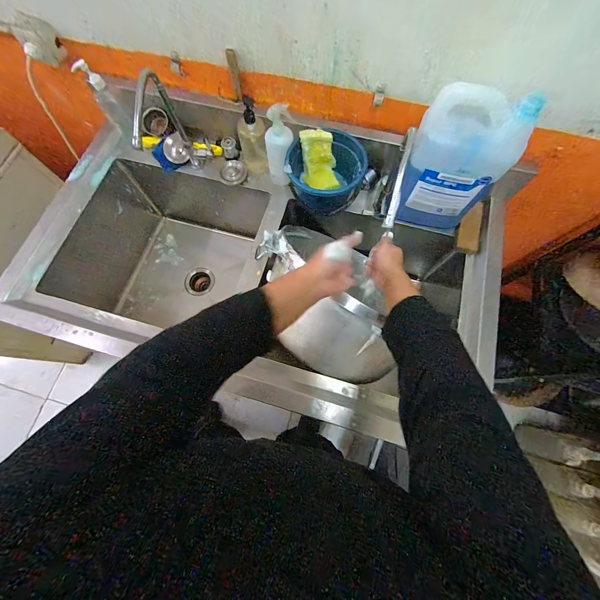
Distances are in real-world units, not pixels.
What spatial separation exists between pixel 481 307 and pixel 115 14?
4.078ft

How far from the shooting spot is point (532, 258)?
0.958 meters

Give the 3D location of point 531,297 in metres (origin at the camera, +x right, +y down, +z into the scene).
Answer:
(0.825, -0.008, 0.988)

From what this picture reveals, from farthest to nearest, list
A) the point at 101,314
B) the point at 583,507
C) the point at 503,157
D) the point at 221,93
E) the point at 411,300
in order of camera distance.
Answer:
the point at 583,507, the point at 221,93, the point at 101,314, the point at 503,157, the point at 411,300

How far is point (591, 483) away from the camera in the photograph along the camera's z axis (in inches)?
39.24

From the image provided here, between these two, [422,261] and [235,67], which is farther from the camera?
[422,261]

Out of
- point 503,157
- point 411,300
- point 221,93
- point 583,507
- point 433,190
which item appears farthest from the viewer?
point 583,507

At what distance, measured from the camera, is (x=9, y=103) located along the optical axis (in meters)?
0.920

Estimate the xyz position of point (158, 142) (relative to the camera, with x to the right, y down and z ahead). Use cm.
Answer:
(-41.9, -46.7, 82.4)

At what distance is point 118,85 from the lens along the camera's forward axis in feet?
2.484

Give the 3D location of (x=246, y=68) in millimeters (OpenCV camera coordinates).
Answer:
(-128, -552, 661)

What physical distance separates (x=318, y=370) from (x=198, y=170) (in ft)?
2.247

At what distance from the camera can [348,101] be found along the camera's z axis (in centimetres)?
71.5

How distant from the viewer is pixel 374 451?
581mm

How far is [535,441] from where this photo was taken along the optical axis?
117.8 centimetres

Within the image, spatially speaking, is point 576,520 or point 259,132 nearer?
point 259,132

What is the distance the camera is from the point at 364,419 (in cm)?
61.2

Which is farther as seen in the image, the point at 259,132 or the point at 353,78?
the point at 259,132

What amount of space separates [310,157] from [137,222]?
67.5 centimetres

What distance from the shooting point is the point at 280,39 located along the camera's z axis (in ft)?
2.050

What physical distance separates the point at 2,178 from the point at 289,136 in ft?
3.193

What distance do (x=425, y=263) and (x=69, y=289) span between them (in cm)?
118.4

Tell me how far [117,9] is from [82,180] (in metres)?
0.469
